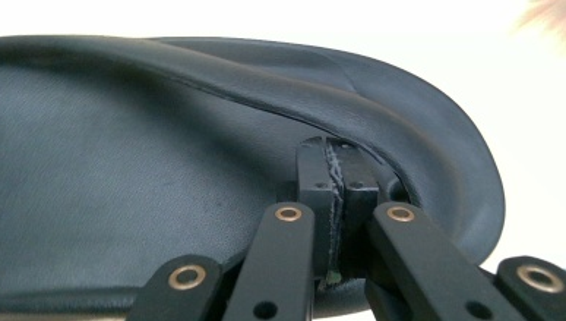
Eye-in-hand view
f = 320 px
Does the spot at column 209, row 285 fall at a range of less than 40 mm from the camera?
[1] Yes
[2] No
[2] No
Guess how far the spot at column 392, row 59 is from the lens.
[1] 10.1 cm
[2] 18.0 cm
[2] 18.0 cm
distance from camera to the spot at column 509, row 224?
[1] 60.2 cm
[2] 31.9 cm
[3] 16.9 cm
[3] 16.9 cm
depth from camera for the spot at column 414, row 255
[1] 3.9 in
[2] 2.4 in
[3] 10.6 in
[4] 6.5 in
[2] 2.4 in
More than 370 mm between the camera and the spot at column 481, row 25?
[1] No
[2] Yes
[1] No
